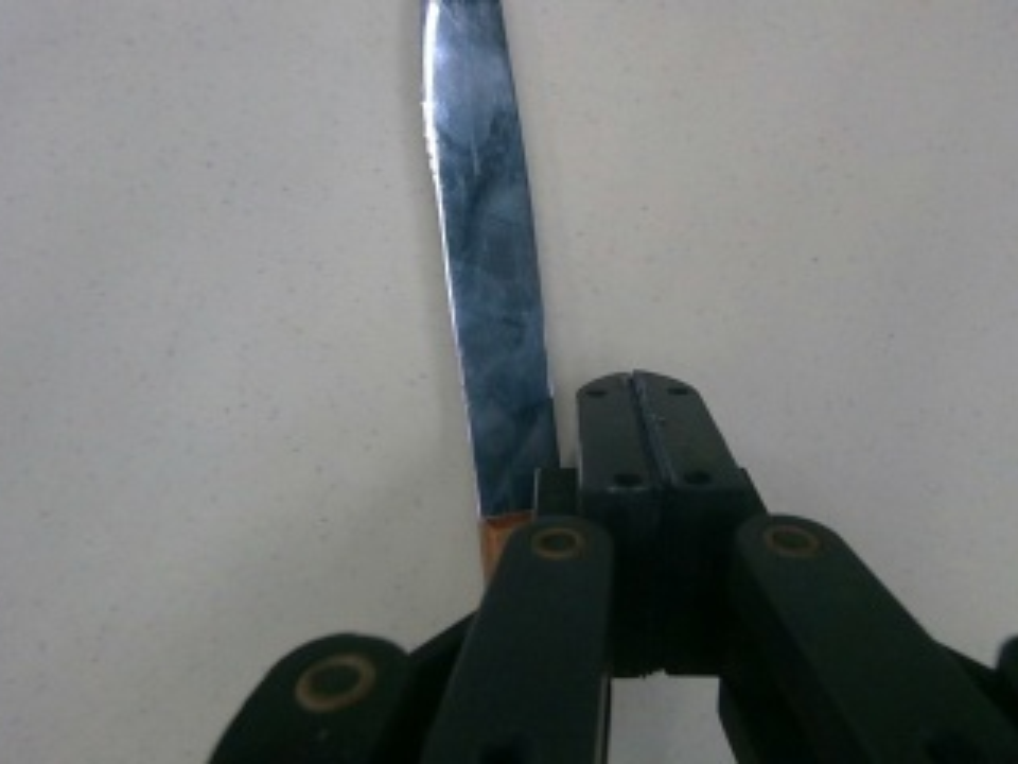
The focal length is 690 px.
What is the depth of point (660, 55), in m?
0.129
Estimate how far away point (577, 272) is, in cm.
12.0
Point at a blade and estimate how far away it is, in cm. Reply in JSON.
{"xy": [491, 300], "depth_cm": 11.1}
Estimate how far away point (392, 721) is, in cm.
5.1
